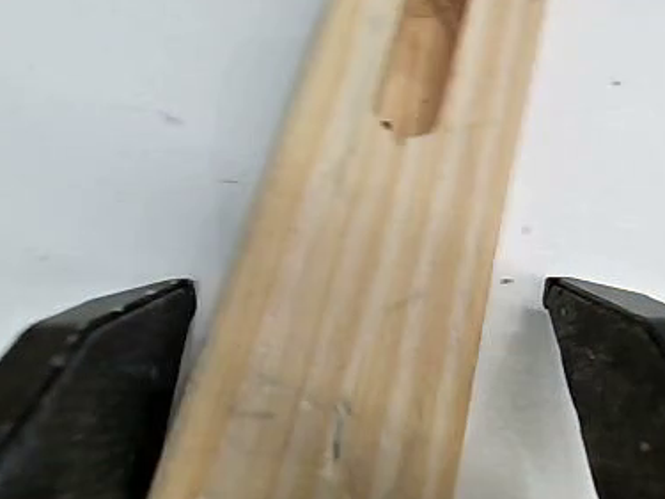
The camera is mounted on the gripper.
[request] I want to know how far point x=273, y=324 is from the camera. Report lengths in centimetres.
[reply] around 8.6 cm
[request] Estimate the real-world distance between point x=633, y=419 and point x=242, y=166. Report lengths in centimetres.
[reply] around 8.8 cm
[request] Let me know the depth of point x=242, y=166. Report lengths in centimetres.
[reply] around 11.9 cm
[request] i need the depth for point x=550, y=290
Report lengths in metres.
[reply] around 0.097 m
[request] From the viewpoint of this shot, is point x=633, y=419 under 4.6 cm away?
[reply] nope
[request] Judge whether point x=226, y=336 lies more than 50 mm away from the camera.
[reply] yep
